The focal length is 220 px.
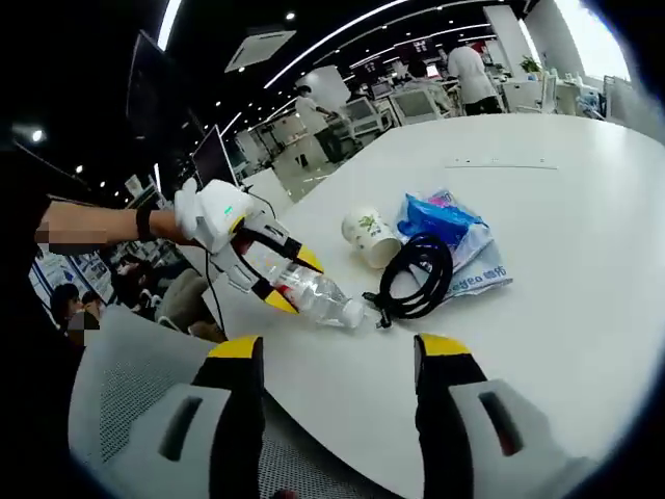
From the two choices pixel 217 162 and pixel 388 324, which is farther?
pixel 217 162

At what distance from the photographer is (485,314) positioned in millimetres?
183

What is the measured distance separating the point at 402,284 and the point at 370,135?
291.9 cm

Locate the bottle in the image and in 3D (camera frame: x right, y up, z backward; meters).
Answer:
[313,294], at (-0.027, -0.057, -0.250)

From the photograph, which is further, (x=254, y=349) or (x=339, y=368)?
(x=339, y=368)

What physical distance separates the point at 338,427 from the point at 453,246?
0.774ft

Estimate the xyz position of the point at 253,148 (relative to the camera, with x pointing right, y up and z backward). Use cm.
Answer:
(-210.4, 245.9, -490.3)

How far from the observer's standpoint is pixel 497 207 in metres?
0.287

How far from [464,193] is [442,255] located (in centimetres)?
20.8

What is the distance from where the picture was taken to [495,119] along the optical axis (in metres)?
0.610

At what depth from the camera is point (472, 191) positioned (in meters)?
0.348

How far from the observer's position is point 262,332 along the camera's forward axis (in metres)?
0.310

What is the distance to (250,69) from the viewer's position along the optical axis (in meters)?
3.132

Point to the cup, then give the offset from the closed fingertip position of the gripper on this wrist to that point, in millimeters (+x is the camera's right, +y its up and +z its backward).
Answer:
[371,236], offset (36, 67, -163)

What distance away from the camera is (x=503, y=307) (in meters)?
0.176

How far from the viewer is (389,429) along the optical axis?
0.139 metres

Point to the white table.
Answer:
[561,301]

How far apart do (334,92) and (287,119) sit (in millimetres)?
1336

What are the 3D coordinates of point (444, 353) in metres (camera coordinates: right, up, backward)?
(0.049, -0.049, -0.082)

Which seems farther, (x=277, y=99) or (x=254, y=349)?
(x=277, y=99)
